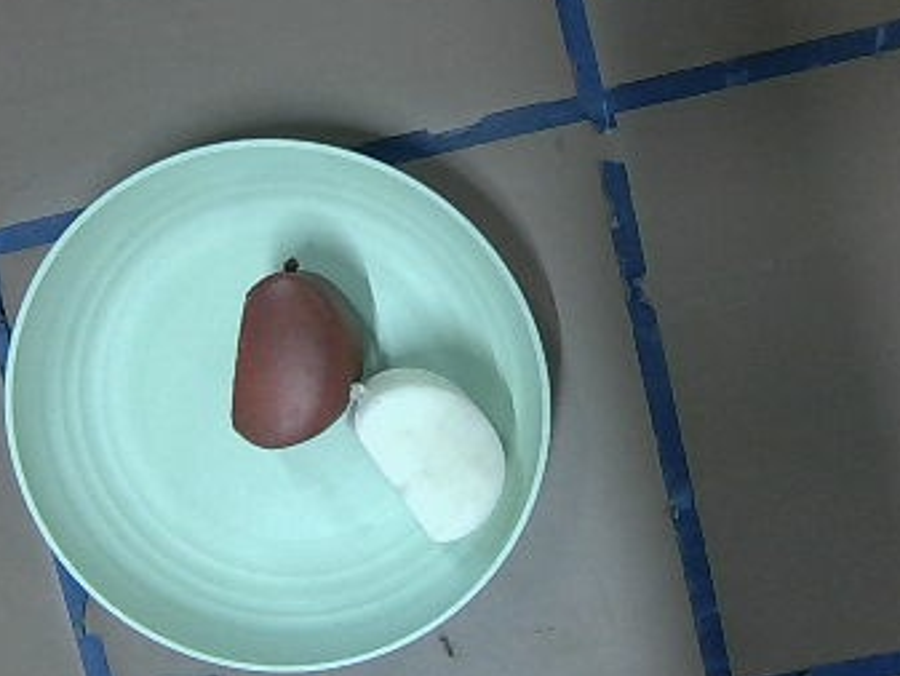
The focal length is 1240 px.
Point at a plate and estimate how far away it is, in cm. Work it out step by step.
Pixel: (148, 447)
Edge pixels: (86, 214), (471, 599)
Apparent span = √((471 - 86)² + (599 - 214)²) = 544 px
Actual span ≈ 20.1 cm
Distance = focal length · actual span / apparent span = 1240 · 20.1 / 544 = 45.8 cm
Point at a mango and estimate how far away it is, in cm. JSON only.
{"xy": [295, 359], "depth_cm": 43.2}
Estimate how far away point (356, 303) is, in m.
0.470
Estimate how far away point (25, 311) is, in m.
0.450
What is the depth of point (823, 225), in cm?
46.5
